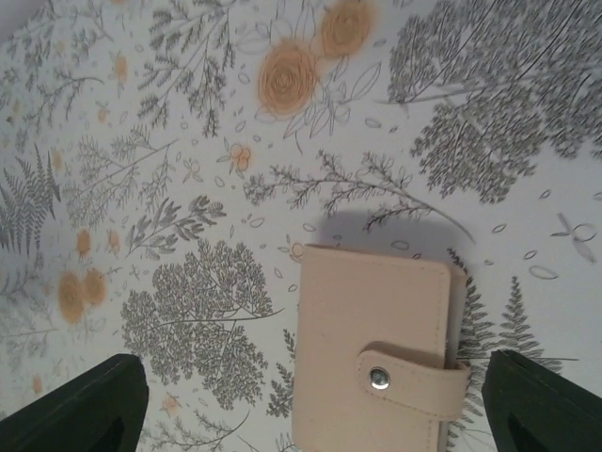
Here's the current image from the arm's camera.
<question>Along the gripper's pointing direction, would the card holder at (372, 349) lie beyond a 0.2 meters advance?</question>
<answer>nope</answer>
<question>side-to-side offset of the card holder at (372, 349) from fingertips
Use a full sentence.</question>
<answer>The left/right displacement of the card holder at (372, 349) relative to the tool tip is 0.02 meters to the right.</answer>
